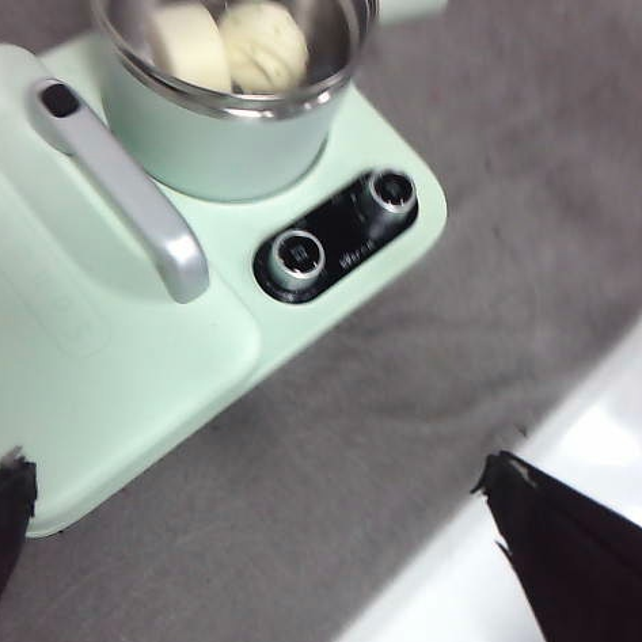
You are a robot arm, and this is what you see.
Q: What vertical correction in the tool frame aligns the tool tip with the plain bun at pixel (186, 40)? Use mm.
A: Target offset 100 mm up.
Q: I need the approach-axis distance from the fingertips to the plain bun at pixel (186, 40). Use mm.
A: Estimated 279 mm.
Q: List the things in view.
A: Green appliance, pot, two pale bun-like items, lid with handle, two knobs, grey surface, dark gripper jaws
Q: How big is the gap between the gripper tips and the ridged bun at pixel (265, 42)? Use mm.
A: 312 mm from the fingertips.
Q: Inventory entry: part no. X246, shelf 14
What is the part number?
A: X246
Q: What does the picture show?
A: A mint green cooking appliance sits on a grey surface, with two pale bun-like items in its metal-lined pot.
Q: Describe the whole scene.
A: A pale green appliance with a grey-handled lid and a round pot rests on a grey, fabric-like surface. Two pale bun-like items are in the pot, and a black panel with two knobs is in front of it. Dark gripper jaws show at the lower edges, with a bright white area at the lower right.
